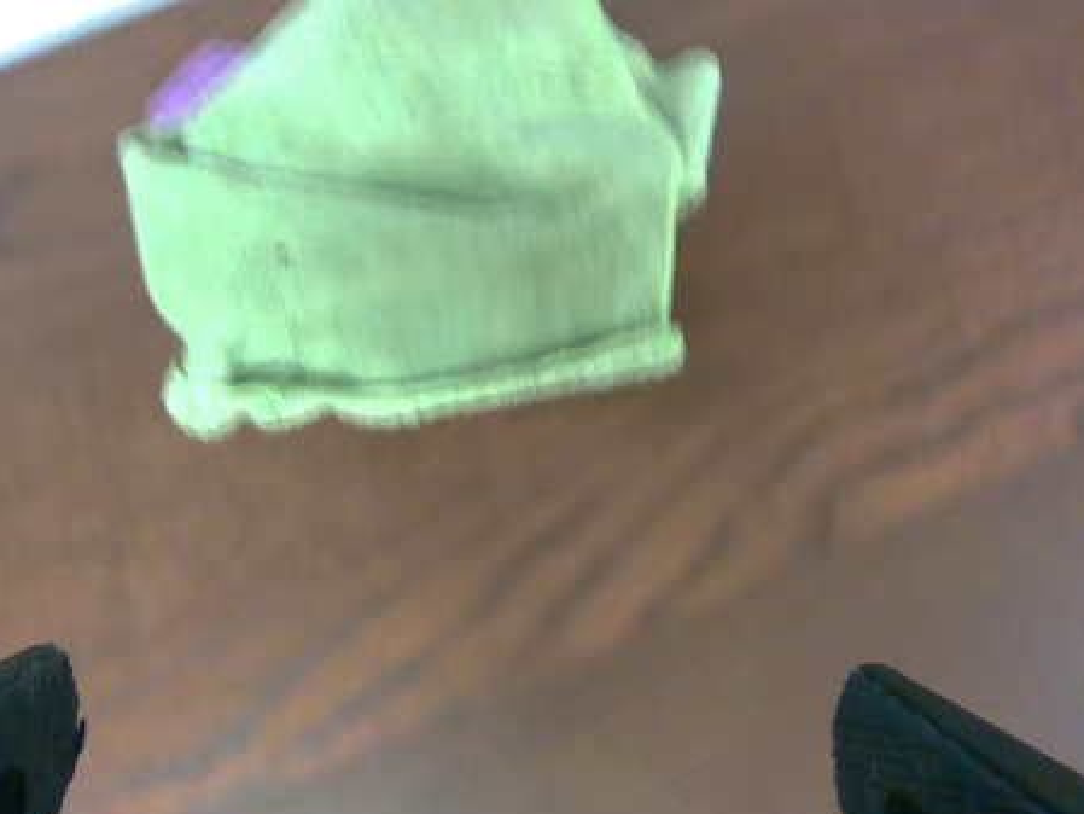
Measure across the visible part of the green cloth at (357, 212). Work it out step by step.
Actual span ≈ 21.3 cm
Edge pixels: (136, 228), (704, 188)
Apparent span = √((704 − 136)² + (228 − 188)²) = 569 px
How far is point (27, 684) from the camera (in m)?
0.09
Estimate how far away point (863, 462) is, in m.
0.29
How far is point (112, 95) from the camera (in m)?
0.36
